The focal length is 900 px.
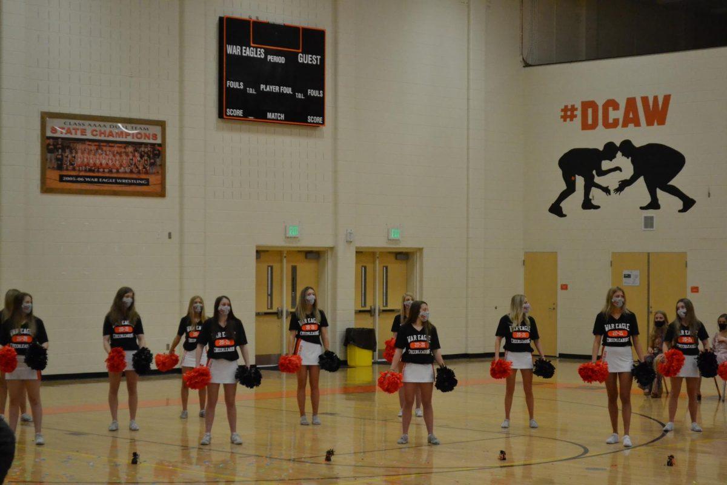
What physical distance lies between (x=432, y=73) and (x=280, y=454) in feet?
43.6

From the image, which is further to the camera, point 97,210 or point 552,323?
point 552,323

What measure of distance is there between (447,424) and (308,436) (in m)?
2.10

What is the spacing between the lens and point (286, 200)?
1934 centimetres

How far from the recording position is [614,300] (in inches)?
425

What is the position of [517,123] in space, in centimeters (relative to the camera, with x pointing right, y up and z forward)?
(385, 296, 2241)

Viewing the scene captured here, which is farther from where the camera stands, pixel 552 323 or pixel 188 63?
pixel 552 323

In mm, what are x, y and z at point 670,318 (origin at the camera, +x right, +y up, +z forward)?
(6930, -1717, 20250)

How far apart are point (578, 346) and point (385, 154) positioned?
21.4ft

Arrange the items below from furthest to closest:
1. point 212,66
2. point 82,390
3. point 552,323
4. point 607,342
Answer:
point 552,323, point 212,66, point 82,390, point 607,342

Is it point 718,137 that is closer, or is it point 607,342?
point 607,342

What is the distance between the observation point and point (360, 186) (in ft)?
66.6

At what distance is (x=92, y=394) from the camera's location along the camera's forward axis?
15062 mm

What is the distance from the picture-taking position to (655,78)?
66.8ft

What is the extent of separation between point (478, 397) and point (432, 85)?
8.86 metres

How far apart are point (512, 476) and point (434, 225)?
12812 mm

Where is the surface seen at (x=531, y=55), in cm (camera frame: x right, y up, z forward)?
(426, 475, 2278)

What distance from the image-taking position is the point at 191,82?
713 inches

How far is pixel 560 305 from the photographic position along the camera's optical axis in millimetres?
21641

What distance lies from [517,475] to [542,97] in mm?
14753

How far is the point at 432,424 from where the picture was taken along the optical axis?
1080 cm

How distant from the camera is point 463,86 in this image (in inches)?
856

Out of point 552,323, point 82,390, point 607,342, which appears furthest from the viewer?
point 552,323
